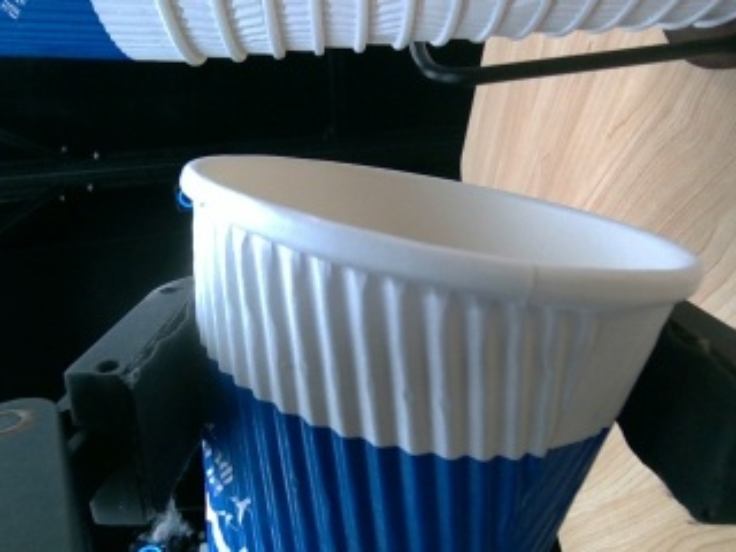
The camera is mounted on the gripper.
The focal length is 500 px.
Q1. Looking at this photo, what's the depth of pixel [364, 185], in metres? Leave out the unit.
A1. 0.127

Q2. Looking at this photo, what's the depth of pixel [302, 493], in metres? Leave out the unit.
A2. 0.059

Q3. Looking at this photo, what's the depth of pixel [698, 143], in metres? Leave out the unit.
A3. 0.228

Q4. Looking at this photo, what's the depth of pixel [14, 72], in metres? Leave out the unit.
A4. 1.148

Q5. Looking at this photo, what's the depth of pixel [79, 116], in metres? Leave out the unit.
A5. 1.267

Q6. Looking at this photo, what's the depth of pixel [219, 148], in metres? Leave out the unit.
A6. 1.390

